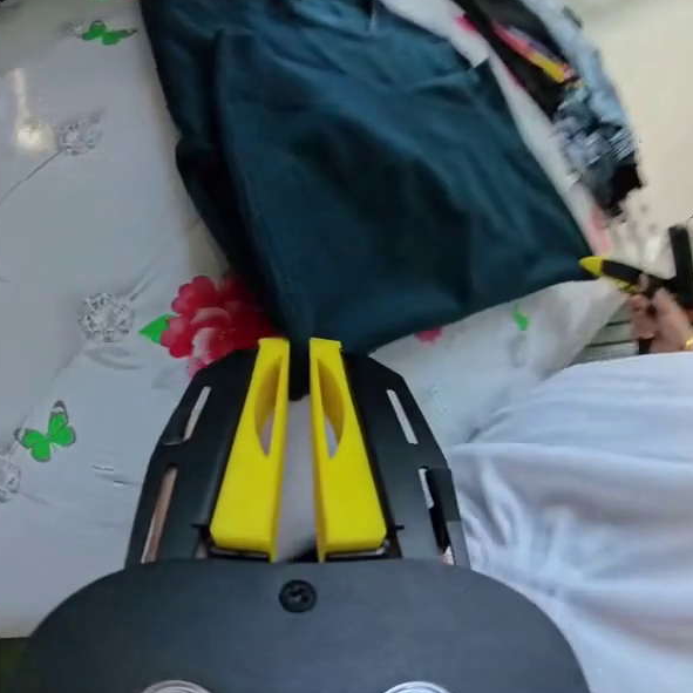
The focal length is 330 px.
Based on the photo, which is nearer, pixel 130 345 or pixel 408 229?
pixel 130 345

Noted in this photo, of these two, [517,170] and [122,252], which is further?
[517,170]

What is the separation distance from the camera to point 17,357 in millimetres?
134

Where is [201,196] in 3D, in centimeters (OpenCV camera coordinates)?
(-9.8, -10.4, 19.8)

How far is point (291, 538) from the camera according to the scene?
21.6 centimetres

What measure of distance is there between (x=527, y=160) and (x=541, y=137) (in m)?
0.273

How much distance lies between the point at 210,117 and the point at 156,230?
0.306ft

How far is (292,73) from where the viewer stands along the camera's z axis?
0.754 feet

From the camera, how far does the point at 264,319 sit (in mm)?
225

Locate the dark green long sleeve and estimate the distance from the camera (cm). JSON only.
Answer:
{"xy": [359, 156], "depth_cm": 25.3}

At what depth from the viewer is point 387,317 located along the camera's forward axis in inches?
10.99

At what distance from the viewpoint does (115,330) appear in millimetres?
171

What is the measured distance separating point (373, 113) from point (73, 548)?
0.429m

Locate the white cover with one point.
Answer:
(7, 259)

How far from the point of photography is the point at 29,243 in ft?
0.462

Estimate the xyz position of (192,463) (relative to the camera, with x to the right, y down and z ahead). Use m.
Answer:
(-0.036, 0.029, 0.071)

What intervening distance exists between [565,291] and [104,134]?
0.645 meters

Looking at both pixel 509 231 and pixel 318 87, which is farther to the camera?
pixel 509 231

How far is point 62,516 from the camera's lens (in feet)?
0.445
